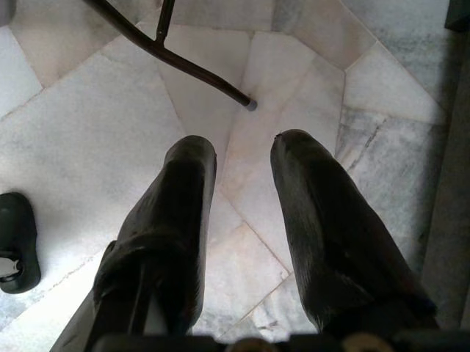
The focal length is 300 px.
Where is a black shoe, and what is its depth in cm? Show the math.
Location: (15, 243)
Opposite edges: (20, 193), (20, 292)
Size in pixels = 292 − 193 = 99 px
Actual size ≈ 19.2 cm
Depth = focal length × actual size / size in pixels = 300 × 19.2 / 99 = 58.2 cm
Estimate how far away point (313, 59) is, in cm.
67.0
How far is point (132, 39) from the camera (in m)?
0.443
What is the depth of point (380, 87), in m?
0.690
